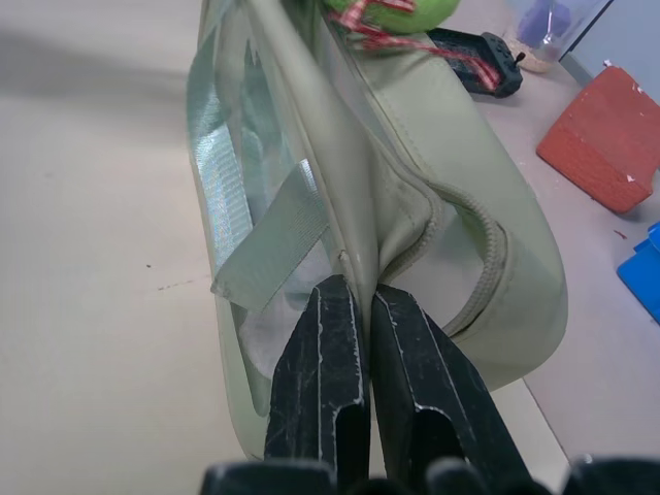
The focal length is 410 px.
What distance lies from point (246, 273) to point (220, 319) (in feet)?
0.375

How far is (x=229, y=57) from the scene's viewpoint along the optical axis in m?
0.200

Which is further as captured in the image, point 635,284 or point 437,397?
point 635,284

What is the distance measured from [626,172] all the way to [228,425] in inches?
17.88

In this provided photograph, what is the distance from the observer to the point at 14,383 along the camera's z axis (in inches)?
7.40

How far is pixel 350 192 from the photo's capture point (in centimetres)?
9.9

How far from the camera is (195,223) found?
10.58 inches

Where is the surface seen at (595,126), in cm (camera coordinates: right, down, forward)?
(30.6, -14.0, 46.1)

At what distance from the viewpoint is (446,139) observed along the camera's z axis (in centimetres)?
13.6

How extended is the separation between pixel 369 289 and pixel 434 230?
22 millimetres

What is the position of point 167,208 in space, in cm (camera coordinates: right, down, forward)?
(-10.5, -2.6, 26.8)

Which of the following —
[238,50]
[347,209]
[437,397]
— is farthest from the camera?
[238,50]

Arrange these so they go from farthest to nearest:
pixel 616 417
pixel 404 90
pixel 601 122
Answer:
1. pixel 601 122
2. pixel 616 417
3. pixel 404 90

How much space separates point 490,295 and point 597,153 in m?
0.425

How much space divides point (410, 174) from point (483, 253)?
0.102 ft

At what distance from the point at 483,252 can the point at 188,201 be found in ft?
0.728

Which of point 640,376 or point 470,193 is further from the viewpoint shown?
point 640,376

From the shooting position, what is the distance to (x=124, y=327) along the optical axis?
8.57 inches

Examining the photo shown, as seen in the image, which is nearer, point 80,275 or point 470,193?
point 470,193

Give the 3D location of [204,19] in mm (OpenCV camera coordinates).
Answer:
(-66, -124, 218)

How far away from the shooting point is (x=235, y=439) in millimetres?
204

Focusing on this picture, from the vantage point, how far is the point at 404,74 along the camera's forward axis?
0.151 m

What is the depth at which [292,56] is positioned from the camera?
0.393 feet
